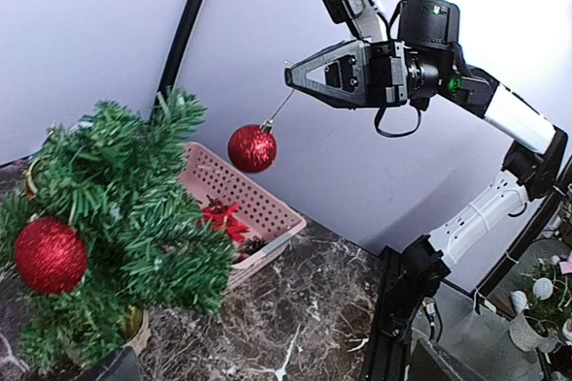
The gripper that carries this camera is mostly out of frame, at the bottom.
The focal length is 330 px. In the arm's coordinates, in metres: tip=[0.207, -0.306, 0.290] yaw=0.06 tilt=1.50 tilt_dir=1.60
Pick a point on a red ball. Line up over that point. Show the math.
Red ball: at (49, 252)
Where the gripper would land: below the image
Offset right in the image ~ -0.112 m
Offset up in the image ~ 0.067 m
Image right, in the arm's axes = (cos(yaw), sin(yaw)) = (cos(0.06), sin(0.06)) = (0.998, 0.060)
Image up, in the arm's axes = (-sin(yaw), cos(yaw)) = (-0.060, 0.998)
Move = offset right * image right + offset up * image up = -0.112 * (0.998, 0.060) + 0.067 * (-0.060, 0.998) = (-0.116, 0.060) m
Target = tip + move = (0.207, -0.306) + (-0.116, 0.060) = (0.091, -0.246) m
Length of the move = sqrt((-0.116)**2 + 0.060**2) = 0.131 m
Lined up already (within 0.02 m)? 0.131 >= 0.02, so no
